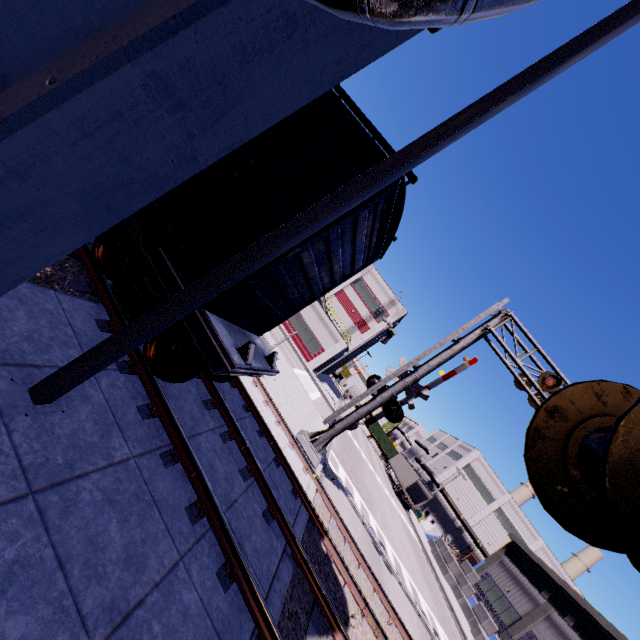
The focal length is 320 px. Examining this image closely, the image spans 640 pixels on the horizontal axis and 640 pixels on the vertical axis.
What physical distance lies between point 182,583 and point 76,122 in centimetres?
421

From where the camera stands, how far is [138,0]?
67.5 inches

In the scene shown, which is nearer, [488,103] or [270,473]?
[488,103]

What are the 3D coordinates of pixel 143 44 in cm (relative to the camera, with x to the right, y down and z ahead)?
(-96, -149, 173)

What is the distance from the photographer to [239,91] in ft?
7.34

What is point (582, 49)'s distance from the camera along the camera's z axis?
3289 millimetres

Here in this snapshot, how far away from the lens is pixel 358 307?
45250mm

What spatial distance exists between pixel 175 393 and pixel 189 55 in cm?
501

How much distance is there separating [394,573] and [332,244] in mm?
15402

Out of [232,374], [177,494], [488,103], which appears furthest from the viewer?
[232,374]

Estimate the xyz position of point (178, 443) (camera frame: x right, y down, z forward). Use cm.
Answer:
(-203, 177, 459)

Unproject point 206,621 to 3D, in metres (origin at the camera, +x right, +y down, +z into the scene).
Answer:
(-1.19, 3.17, 3.37)

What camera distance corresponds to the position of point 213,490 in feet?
16.0

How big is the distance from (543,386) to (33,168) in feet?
43.3

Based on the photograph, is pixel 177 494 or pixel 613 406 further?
pixel 177 494

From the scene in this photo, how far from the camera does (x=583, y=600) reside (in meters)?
32.7

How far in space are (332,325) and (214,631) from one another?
3376 centimetres

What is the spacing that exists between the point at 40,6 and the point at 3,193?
1.02 meters

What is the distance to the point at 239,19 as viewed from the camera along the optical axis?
1.87 meters

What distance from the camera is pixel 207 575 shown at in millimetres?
3760

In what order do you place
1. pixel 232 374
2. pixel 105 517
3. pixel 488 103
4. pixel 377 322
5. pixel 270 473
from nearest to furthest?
pixel 105 517 → pixel 488 103 → pixel 232 374 → pixel 270 473 → pixel 377 322

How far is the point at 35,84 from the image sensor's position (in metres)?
1.71

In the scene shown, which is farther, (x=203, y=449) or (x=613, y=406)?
(x=203, y=449)
